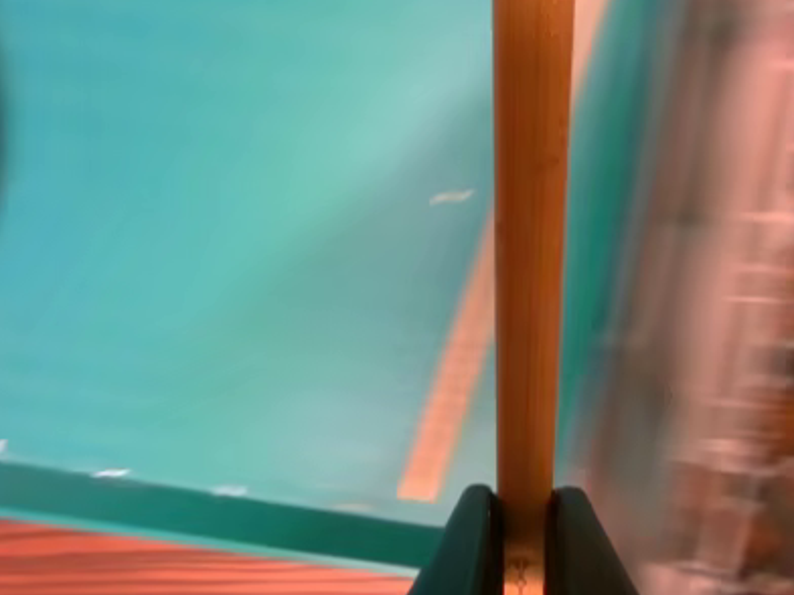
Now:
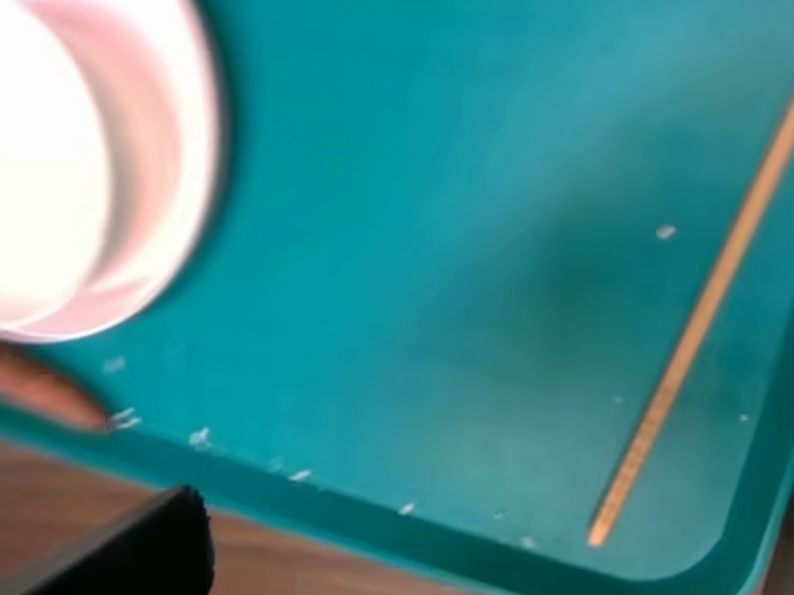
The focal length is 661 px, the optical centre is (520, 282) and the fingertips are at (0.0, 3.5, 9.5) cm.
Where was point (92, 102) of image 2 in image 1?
out of view
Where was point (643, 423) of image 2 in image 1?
[437, 379]
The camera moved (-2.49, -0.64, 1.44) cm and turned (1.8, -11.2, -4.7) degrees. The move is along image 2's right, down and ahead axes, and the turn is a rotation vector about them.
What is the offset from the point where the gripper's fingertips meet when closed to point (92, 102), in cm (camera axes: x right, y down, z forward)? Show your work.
In image 1: out of view, so can't triangulate
Depth ≈ 20.8 cm
Right of the camera ≈ -13.7 cm
Down from the camera ≈ -5.8 cm
From the fingertips = (right, down, depth) − fingertips = (-13.7, -5.8, 20.8) − (0.0, 3.5, 9.5) = (-13.7, -9.3, 11.3) cm
Between the fingers? no
